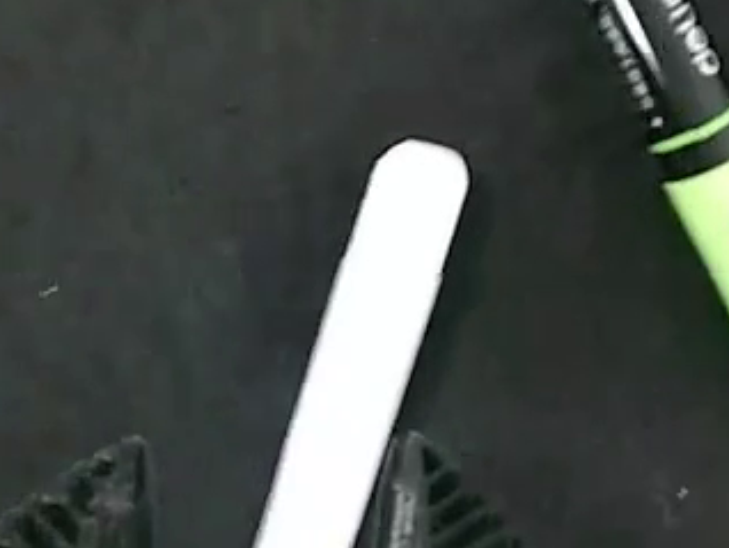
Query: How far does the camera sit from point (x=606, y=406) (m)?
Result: Approximately 0.149 metres.
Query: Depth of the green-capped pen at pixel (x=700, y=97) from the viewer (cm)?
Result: The camera is 13.4 centimetres from the green-capped pen at pixel (x=700, y=97).
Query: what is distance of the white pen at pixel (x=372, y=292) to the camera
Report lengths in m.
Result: That's 0.136 metres.
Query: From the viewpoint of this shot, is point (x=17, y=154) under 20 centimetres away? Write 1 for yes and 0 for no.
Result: 1
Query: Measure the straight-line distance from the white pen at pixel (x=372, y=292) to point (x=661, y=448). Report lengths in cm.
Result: Straight line: 4.7 centimetres.
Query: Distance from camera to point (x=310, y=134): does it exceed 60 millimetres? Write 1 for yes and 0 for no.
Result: 1
